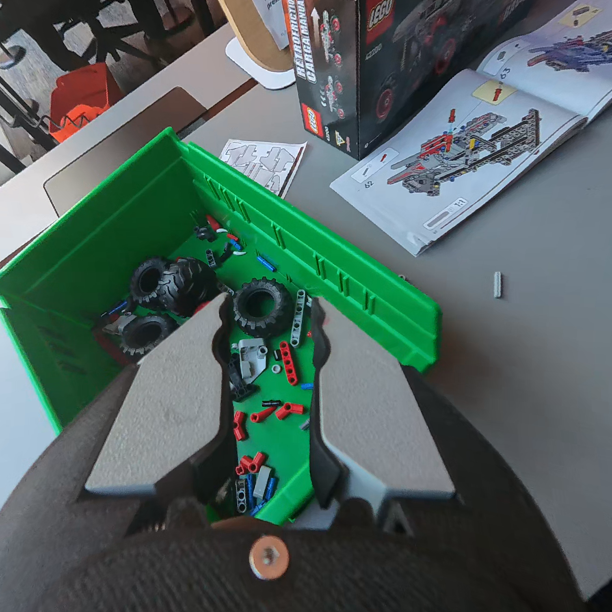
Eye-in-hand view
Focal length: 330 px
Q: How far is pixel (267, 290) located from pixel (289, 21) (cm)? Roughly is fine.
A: 24 cm
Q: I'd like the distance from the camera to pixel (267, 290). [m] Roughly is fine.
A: 0.30 m
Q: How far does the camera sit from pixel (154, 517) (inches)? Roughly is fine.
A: 2 in
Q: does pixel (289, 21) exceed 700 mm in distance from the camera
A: Nope
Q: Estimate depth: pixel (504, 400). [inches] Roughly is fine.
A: 10 in
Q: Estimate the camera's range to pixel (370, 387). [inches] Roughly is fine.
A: 3 in
